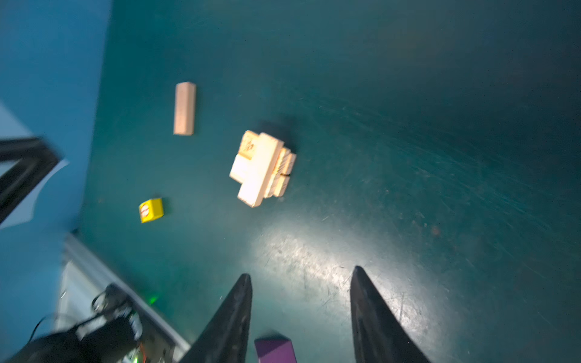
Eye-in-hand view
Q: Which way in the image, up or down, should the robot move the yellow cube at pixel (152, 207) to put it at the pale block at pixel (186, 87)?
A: Up.
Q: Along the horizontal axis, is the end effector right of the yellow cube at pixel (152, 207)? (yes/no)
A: Yes.
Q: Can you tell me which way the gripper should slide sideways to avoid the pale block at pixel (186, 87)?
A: Right.
